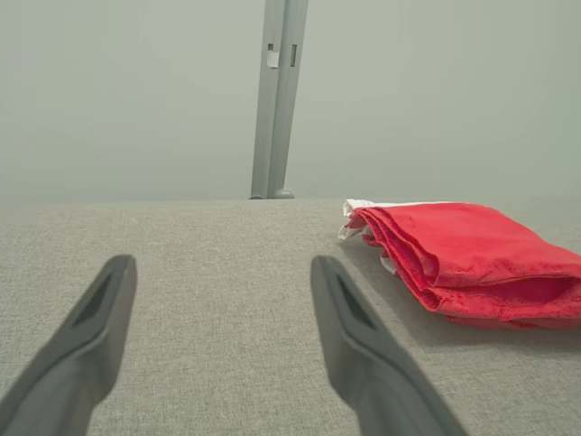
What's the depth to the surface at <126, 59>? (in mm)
roughly 672 millimetres
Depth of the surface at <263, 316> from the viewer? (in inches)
roughly 11.9 inches
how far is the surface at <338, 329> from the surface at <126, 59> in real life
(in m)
roughly 0.697 metres
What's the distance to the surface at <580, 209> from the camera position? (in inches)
roughly 23.1 inches
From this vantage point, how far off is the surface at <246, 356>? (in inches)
roughly 10.5 inches
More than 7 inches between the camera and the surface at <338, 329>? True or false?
false
